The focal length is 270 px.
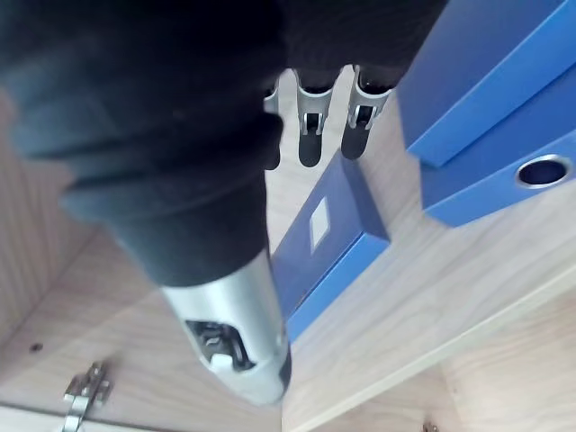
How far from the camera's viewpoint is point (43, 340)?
392 mm

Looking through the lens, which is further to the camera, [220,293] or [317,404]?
[317,404]

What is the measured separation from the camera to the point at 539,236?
0.539 ft

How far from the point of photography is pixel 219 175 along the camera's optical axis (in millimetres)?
52

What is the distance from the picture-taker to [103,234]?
54.5 centimetres

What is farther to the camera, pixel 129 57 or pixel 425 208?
pixel 425 208

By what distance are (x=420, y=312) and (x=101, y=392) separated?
1.362 ft

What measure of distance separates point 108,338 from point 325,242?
1.193 ft

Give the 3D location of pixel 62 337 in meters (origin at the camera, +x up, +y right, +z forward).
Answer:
(-0.165, -0.319, 0.401)

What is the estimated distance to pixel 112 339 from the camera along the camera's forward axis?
0.423 metres

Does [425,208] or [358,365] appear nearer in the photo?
[425,208]

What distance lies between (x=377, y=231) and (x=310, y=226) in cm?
14.0

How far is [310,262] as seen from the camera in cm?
38.3

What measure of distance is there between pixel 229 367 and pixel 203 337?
0.052ft

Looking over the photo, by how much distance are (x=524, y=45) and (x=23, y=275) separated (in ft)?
1.838

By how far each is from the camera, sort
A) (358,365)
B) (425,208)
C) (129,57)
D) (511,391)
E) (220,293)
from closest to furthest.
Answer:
(129,57)
(220,293)
(425,208)
(358,365)
(511,391)

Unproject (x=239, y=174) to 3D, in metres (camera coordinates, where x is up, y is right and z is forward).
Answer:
(0.010, -0.008, 0.055)

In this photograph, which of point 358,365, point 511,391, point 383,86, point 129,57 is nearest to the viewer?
point 129,57

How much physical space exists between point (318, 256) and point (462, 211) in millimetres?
189

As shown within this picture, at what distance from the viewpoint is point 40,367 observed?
36.4cm

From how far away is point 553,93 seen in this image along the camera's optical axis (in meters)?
0.154

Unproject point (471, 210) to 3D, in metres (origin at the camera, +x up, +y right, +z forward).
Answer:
(0.012, 0.141, 0.199)

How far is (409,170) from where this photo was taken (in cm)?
28.6
